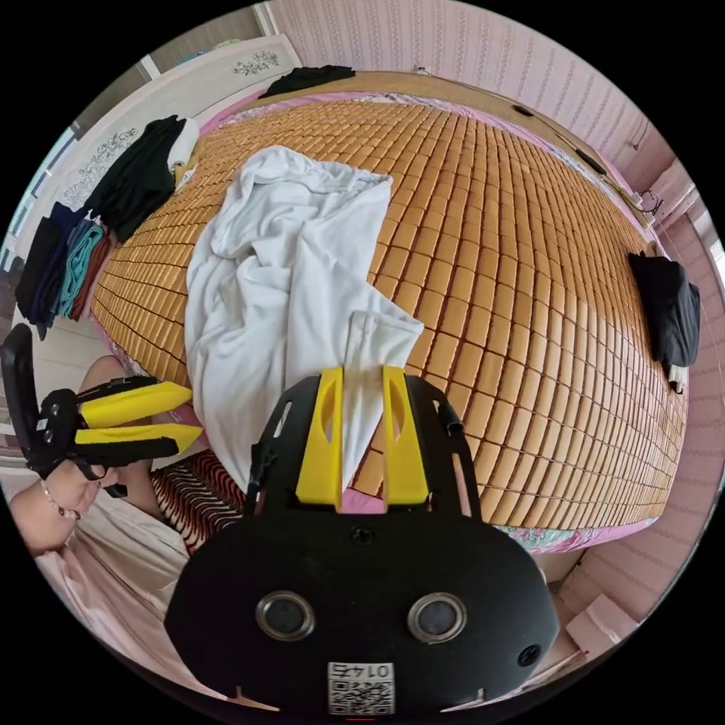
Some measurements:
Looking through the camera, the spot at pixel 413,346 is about 18.1 cm away.
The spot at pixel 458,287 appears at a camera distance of 18.6 cm.
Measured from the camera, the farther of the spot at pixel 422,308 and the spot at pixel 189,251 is the spot at pixel 189,251.
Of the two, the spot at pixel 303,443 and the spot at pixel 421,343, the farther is the spot at pixel 421,343.
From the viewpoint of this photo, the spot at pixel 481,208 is 20.4 cm away.
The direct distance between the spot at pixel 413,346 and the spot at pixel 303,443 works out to 13.4 cm.
